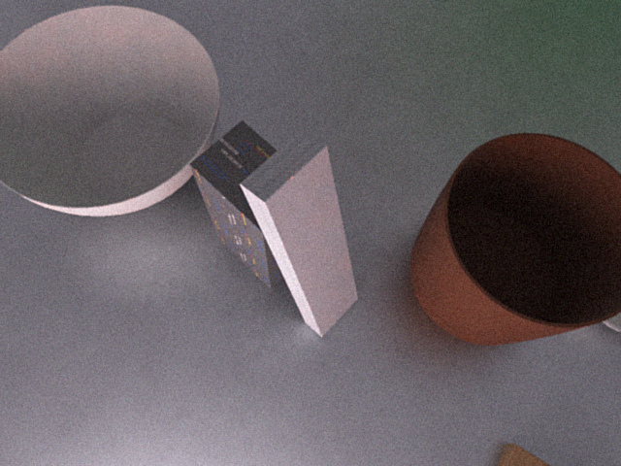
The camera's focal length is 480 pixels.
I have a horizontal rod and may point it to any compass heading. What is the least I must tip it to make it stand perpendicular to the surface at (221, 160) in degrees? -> 90
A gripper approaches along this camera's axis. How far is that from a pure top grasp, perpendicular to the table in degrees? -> 21
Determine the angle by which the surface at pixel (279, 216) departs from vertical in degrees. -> 17
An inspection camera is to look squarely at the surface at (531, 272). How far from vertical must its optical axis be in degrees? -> 0
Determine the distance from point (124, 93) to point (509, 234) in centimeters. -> 51.1
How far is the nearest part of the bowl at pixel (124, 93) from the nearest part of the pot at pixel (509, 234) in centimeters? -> 23.4
